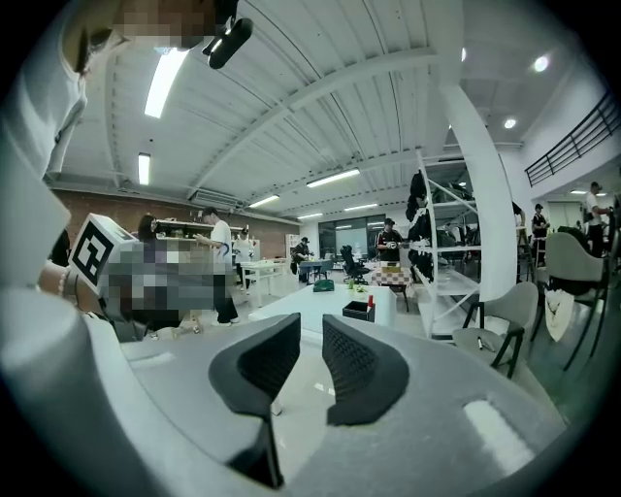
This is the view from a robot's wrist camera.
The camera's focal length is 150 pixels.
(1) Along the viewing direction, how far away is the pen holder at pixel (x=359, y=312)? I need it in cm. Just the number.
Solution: 40
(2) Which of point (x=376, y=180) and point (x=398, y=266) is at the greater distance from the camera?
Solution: point (x=376, y=180)
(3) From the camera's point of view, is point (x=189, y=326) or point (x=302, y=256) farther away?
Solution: point (x=302, y=256)
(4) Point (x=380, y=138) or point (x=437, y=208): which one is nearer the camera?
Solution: point (x=437, y=208)
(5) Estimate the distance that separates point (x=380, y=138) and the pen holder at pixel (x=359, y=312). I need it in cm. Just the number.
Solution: 276
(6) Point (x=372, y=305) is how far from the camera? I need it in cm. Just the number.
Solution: 45
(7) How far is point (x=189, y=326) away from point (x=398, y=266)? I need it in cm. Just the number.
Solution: 319
